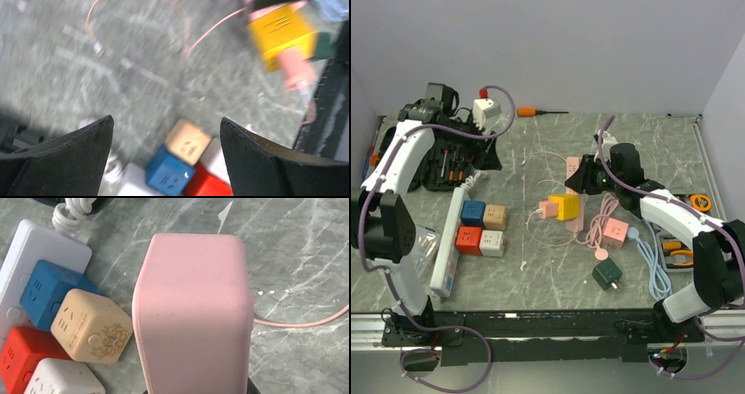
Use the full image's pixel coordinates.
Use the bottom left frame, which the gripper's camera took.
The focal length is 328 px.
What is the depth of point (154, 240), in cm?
9.0
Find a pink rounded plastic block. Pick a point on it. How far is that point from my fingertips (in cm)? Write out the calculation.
Where the fingertips would meet: pixel (206, 381), depth ≈ 14.9 cm
Pink rounded plastic block: pixel (194, 312), depth ≈ 7.4 cm
Ahead = object depth - fingertip depth = 7.4 - 14.9 = -7.5 cm
Right of the fingertips ≈ 0.0 cm
Down from the fingertips ≈ -2.5 cm
Distance = √(ahead² + right² + down²) = √((-7.5)² + 0.0² + (-2.5)²) = 7.9 cm
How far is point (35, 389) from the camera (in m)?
0.34
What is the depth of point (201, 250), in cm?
8.7
